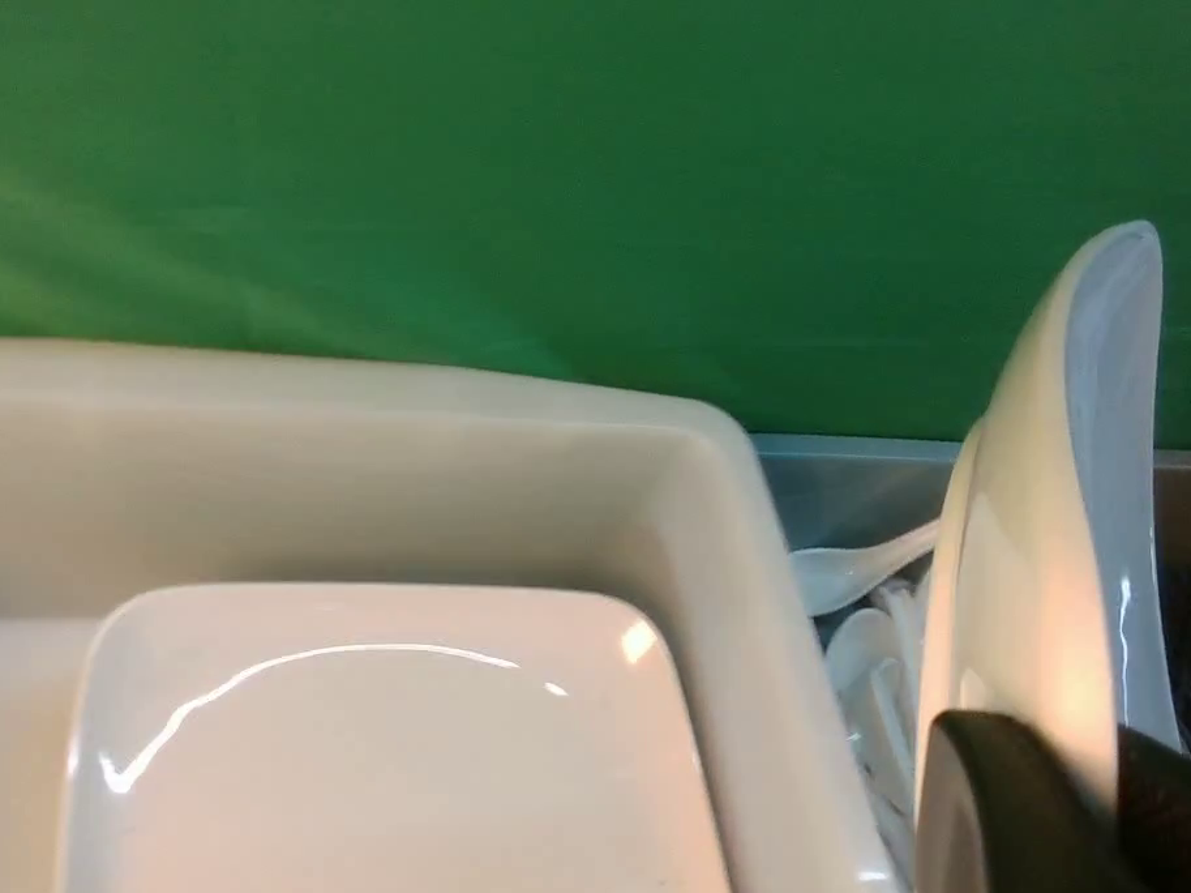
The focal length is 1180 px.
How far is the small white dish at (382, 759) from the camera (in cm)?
43.1
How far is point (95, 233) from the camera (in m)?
0.37
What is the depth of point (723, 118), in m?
0.38
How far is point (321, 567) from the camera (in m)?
0.50
